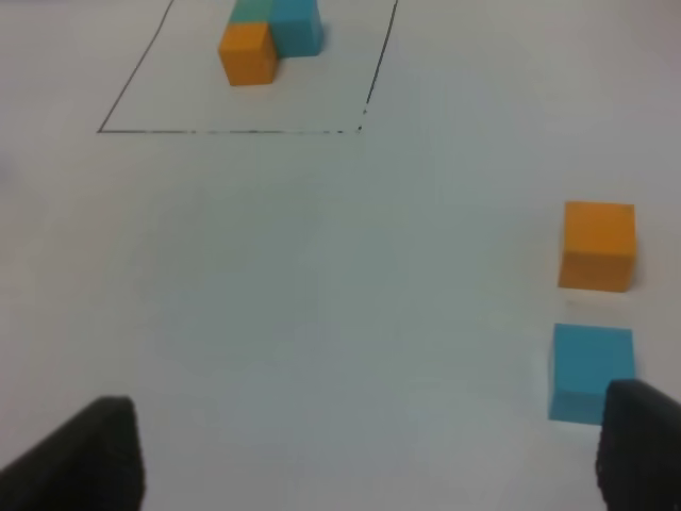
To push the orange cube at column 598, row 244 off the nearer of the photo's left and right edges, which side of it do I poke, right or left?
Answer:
left
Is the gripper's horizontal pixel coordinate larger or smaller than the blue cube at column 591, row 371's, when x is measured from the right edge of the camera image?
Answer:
larger
